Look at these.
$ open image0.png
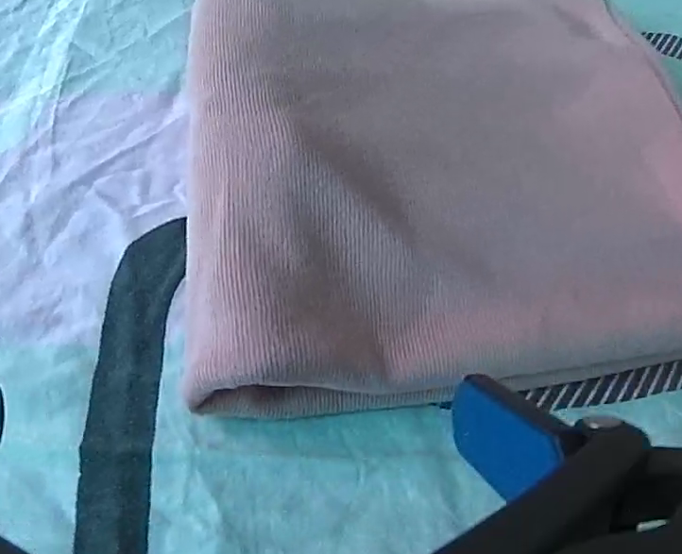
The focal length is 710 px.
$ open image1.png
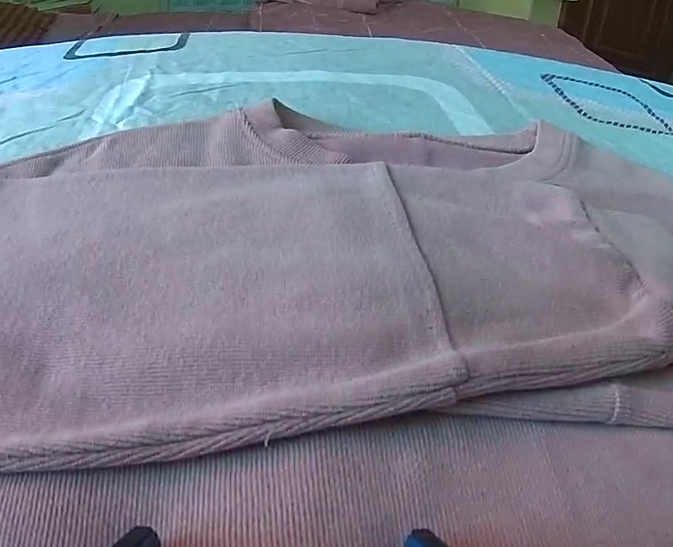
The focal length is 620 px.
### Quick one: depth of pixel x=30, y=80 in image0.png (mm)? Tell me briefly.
Estimated at 366 mm.

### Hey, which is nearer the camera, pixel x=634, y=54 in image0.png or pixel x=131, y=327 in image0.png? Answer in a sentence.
It's pixel x=131, y=327 in image0.png.

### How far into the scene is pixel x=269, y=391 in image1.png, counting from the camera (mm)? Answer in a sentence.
It's roughly 182 mm from the lens.

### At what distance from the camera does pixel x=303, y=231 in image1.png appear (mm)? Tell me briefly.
Estimated at 245 mm.

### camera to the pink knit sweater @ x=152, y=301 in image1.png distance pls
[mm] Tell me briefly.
Estimated at 213 mm.

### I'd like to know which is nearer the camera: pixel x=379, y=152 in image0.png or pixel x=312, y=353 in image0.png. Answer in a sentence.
Pixel x=312, y=353 in image0.png is closer to the camera.

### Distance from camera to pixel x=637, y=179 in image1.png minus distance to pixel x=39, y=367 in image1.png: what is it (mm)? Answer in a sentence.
It's 170 mm deeper.

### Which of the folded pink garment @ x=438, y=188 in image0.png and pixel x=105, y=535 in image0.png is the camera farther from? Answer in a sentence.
The folded pink garment @ x=438, y=188 in image0.png, it's more distant.

